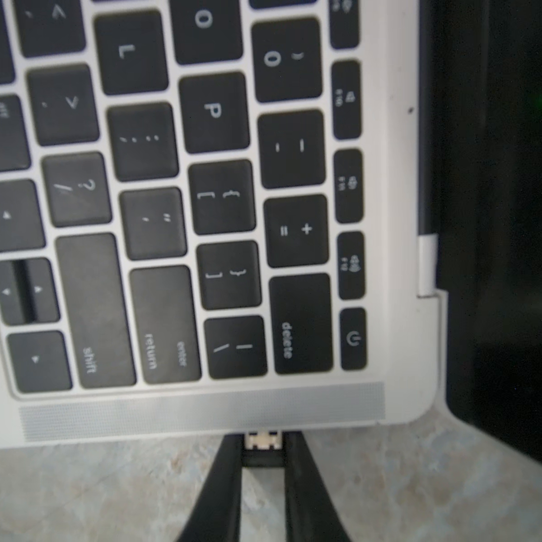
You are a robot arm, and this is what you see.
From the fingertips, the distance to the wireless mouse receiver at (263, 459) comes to 0.5 centimetres.
